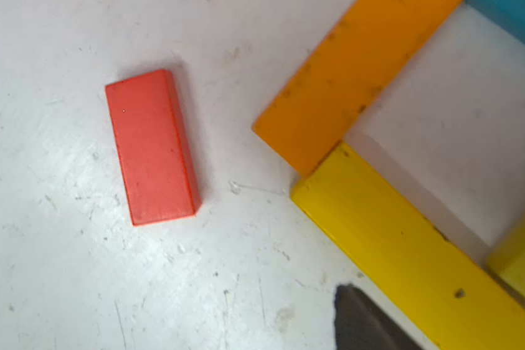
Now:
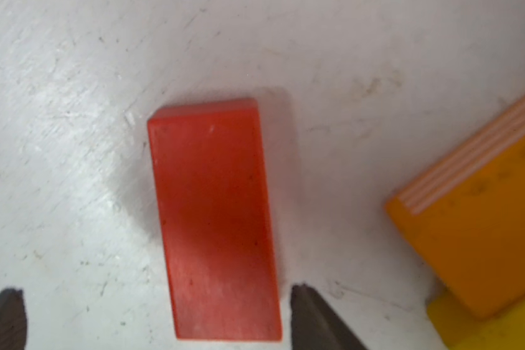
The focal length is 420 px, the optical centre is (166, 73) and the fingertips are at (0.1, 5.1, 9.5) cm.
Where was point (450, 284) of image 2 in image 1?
[286, 159]
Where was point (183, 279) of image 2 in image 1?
[133, 182]
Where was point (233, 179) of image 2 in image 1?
[156, 114]
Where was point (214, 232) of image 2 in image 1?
[148, 148]
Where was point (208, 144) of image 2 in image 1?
[140, 95]
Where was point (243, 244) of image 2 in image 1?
[166, 153]
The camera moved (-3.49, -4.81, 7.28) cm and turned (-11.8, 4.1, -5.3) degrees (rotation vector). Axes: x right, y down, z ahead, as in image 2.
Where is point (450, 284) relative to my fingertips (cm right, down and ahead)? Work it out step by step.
In image 1: (286, 159)
Lens distortion: small
Corrected for the turn = (286, 159) rotated by (11.8, -4.1, 5.3) degrees = (248, 80)
Disparity in y = 80 - 284 = -204 px
Pixels from centre = 80 - 73 = 7 px
Depth = (focal length × move down - pixels from centre × move ahead) / disparity = (420 × (-4.81) - 7 × 7.28) / (-204) = (-2020.2 - 50.96) / (-204) = -2071.16 / (-204) = 10.2 cm
Right of the camera ≈ 7.0 cm
Down from the camera ≈ 4.8 cm
Offset = (right, down, depth) - fingertips = (7.0, 4.8, 10.2) - (0.1, 5.1, 9.5) = (6.9, -0.3, 0.7) cm
Between the fingers? no
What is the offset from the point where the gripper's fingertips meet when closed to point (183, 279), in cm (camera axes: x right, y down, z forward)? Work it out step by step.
In image 1: (133, 182)
Lens distortion: small
Corrected for the turn = (133, 182) rotated by (11.8, -4.1, 5.3) degrees = (98, 89)
Disparity in y = 89 - 279 = -190 px
Pixels from centre = 89 - 73 = 16 px
Depth = (focal length × move down - pixels from centre × move ahead) / disparity = (420 × (-4.81) - 16 × 7.28) / (-190) = (-2020.2 - 116.48) / (-190) = -2136.68 / (-190) = 11.2 cm
Right of the camera ≈ 0.4 cm
Down from the camera ≈ 5.2 cm
Offset = (right, down, depth) - fingertips = (0.4, 5.2, 11.2) - (0.1, 5.1, 9.5) = (0.3, 0.1, 1.7) cm
Between the fingers? no
